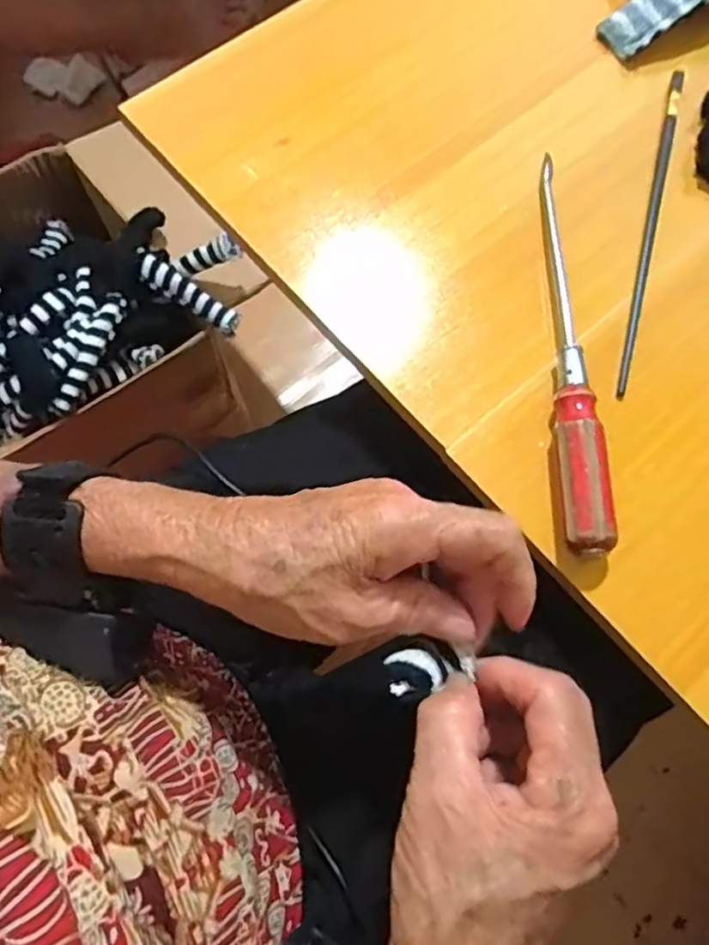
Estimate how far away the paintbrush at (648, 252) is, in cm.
37.9
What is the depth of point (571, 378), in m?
0.332
